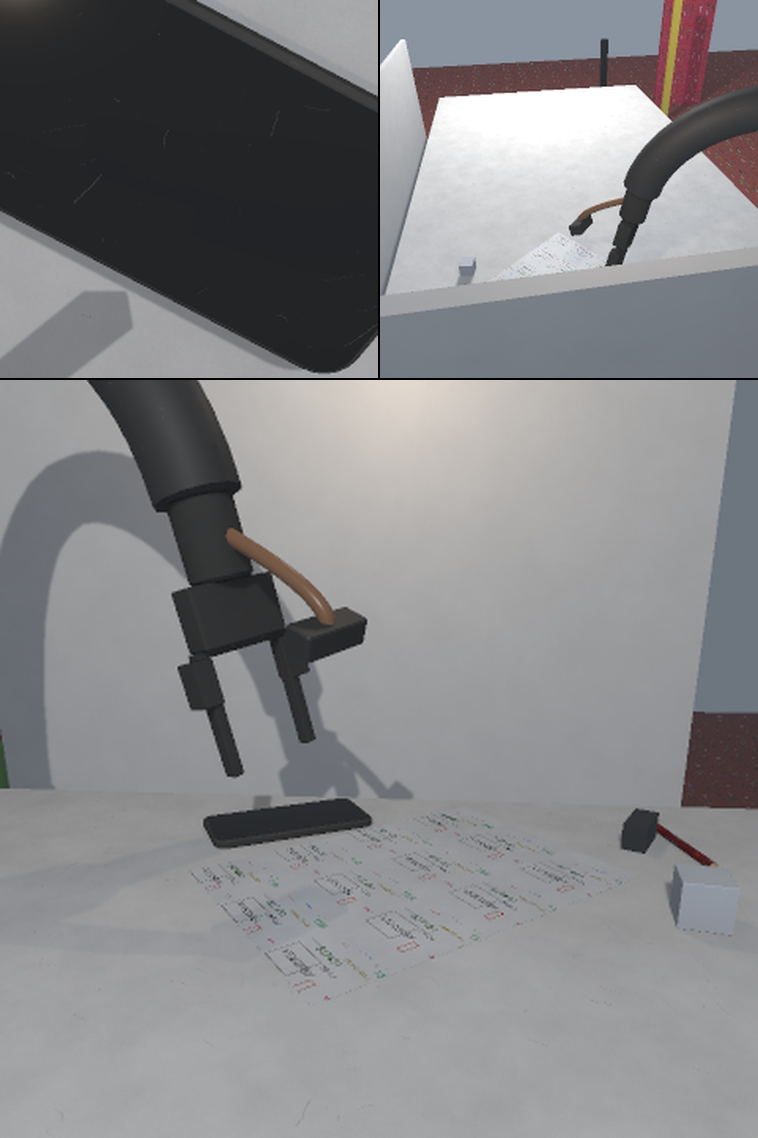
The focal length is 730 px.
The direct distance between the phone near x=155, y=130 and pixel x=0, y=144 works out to 40 millimetres.
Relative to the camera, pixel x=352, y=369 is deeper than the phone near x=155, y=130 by 37 millimetres.
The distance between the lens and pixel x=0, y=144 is 183 millimetres.
